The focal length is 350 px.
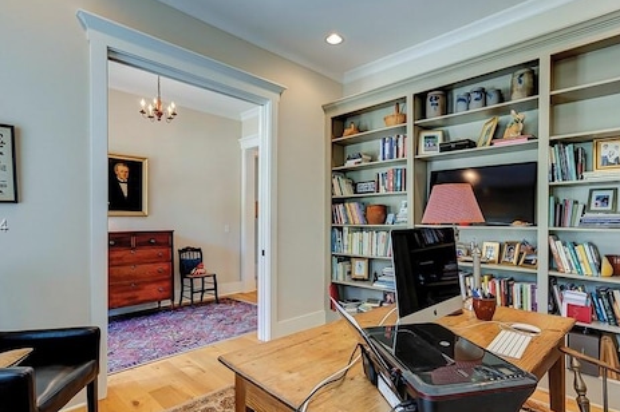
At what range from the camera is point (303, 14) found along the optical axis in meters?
2.78

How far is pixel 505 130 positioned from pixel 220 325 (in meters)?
3.33

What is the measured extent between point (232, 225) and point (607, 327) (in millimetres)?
4562

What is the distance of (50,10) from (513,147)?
3.10 meters

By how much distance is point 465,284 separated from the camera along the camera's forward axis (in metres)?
2.59

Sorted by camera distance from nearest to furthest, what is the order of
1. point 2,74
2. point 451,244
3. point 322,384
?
point 322,384 → point 451,244 → point 2,74

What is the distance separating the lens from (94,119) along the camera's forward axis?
2.29 m

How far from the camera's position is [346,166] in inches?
143

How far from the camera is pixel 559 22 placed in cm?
244

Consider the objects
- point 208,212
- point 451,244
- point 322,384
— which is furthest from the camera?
point 208,212

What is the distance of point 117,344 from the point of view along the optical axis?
128 inches

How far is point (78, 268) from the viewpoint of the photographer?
7.23 ft

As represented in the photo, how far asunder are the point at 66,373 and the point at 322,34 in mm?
2926

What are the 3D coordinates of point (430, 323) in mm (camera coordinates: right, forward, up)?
(454, 1243, -442)

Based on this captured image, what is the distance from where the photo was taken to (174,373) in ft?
8.57

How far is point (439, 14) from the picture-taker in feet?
8.91

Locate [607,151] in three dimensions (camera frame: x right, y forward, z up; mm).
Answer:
(1888, 2104, 338)

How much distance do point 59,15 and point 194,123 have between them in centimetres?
282

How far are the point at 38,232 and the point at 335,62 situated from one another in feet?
9.33

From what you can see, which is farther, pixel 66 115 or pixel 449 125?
pixel 449 125

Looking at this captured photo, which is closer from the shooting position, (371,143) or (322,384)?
(322,384)

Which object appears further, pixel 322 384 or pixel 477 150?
pixel 477 150

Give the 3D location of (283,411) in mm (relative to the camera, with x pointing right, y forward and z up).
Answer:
(-74, 960, -591)
